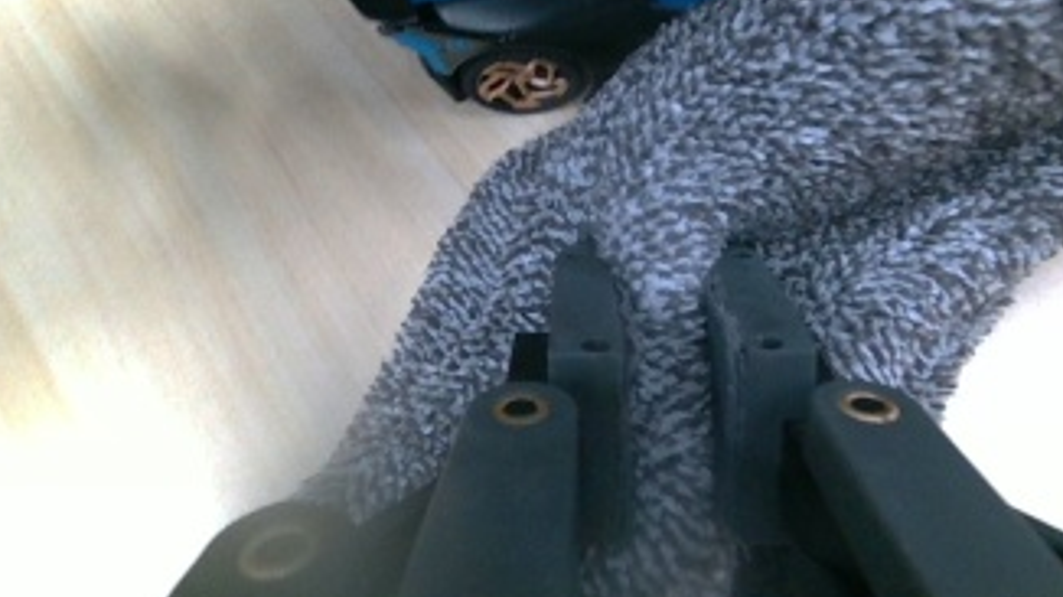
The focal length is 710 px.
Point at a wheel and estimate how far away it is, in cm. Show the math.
Location: (520, 79)
Edge pixels: (461, 79), (588, 79)
Size in pixels = 588 − 461 = 127 px
Physical size ≈ 2.3 cm
Distance = focal length × physical size / size in pixels = 710 × 2.3 / 127 = 12.9 cm
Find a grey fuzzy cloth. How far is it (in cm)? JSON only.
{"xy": [921, 99], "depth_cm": 7.9}
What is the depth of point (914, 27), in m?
0.075
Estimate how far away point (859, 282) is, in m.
0.089
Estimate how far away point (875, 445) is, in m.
0.063
